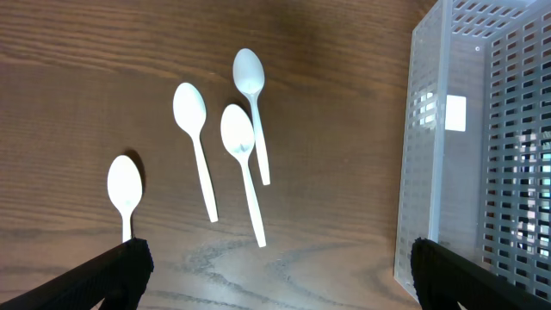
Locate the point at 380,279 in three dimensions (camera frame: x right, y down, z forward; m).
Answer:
(0.124, 0.148, 0.334)

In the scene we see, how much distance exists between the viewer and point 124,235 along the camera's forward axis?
31.7 cm

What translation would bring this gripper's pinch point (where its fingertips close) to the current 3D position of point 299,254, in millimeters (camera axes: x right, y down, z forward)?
(26, 83, 234)

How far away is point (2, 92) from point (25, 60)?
0.147 feet

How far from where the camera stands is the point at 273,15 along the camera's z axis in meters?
0.352

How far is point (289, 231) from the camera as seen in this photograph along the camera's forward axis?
331 millimetres

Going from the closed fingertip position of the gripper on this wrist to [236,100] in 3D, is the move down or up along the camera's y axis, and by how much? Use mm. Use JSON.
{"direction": "up", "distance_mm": 101}

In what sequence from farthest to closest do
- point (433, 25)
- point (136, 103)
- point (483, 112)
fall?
point (483, 112)
point (136, 103)
point (433, 25)

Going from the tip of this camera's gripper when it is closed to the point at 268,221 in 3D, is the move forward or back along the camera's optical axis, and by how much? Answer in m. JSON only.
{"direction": "forward", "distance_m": 0.235}

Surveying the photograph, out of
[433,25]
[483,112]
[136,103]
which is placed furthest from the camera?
[483,112]

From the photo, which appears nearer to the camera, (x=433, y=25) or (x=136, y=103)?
(x=433, y=25)

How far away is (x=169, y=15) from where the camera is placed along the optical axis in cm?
34.3

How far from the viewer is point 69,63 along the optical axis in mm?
330

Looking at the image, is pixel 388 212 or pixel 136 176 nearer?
pixel 136 176

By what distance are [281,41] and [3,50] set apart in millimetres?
328

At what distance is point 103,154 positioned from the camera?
324mm

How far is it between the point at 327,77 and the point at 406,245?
0.715 ft

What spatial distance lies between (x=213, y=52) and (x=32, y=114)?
222 millimetres

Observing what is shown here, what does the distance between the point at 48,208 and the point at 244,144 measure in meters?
0.235

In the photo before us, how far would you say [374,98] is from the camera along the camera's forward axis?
35.2 cm

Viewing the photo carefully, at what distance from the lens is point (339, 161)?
342 mm

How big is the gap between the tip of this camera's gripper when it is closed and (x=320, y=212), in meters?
0.248

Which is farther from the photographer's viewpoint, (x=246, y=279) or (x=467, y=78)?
(x=467, y=78)

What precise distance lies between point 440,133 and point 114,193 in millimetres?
347

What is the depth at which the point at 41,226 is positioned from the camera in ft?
1.026

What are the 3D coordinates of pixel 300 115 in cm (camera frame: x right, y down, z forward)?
(2.8, -4.9, 34.3)

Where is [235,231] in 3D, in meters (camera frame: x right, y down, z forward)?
(-0.049, 0.088, 0.327)
